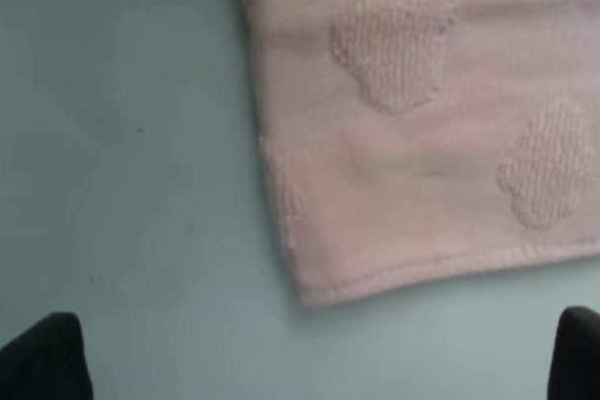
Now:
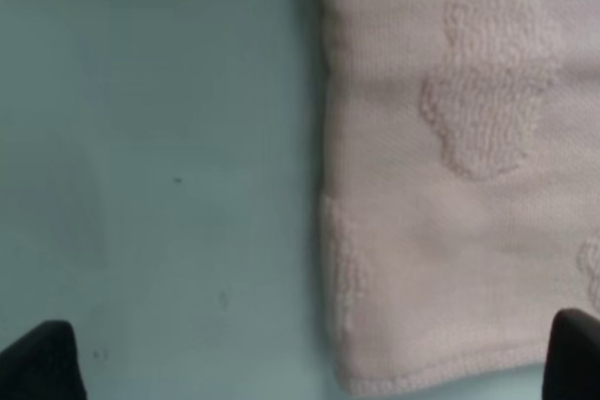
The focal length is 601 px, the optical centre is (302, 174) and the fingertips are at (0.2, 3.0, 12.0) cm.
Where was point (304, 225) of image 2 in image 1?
[249, 163]
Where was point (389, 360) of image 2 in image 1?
[330, 272]
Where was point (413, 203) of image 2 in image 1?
[338, 137]
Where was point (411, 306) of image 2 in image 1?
[345, 226]
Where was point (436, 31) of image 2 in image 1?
out of view
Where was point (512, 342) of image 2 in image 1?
[444, 254]
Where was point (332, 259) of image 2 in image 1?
[270, 189]
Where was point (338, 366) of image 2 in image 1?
[292, 281]
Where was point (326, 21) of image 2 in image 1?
out of view
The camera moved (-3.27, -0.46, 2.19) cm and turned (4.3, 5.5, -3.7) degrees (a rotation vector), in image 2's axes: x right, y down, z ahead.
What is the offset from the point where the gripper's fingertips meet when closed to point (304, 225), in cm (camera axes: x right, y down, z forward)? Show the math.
In image 1: (249, 163)
Lens distortion: small
Without the rotation = (249, 163) rotated by (-4.3, -5.5, 3.7) degrees = (189, 203)
Shift in x = 189 - 304 = -115 px
Pixels from centre = 189 - 302 = -113 px
Depth = (focal length * move right - pixels from centre * move ahead) / shift = (601 * (-3.27) - (-113) * 2.19) / (-115) = (-1965.27 - (-247.47)) / (-115) = -1717.8 / (-115) = 14.9 cm
Right of the camera = (x - centre x) * depth / focal length = (304 - 302) * 14.9 / 601 = 0.0 cm
Down from the camera = (y - centre y) * depth / focal length = (225 - 174) * 14.9 / 601 = 1.3 cm
From the fingertips = (right, down, depth) - fingertips = (0.0, 1.3, 14.9) - (0.2, 3.0, 12.0) = (-0.2, -1.7, 2.9) cm
Between the fingers? no
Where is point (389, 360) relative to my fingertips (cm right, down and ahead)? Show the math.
In image 1: (330, 272)
Lens distortion: small
Without the rotation = (330, 272) rotated by (-4.3, -5.5, 3.7) degrees = (264, 319)
Shift in x = 264 - 389 = -125 px
Pixels from centre = 264 - 302 = -38 px
Depth = (focal length * move right - pixels from centre * move ahead) / shift = (601 * (-3.27) - (-38) * 2.19) / (-125) = (-1965.27 - (-83.22)) / (-125) = -1882.05 / (-125) = 15.1 cm
Right of the camera = (x - centre x) * depth / focal length = (389 - 302) * 15.1 / 601 = 2.2 cm
Down from the camera = (y - centre y) * depth / focal length = (360 - 174) * 15.1 / 601 = 4.7 cm
From the fingertips = (right, down, depth) - fingertips = (2.2, 4.7, 15.1) - (0.2, 3.0, 12.0) = (2.0, 1.7, 3.1) cm
Between the fingers? no
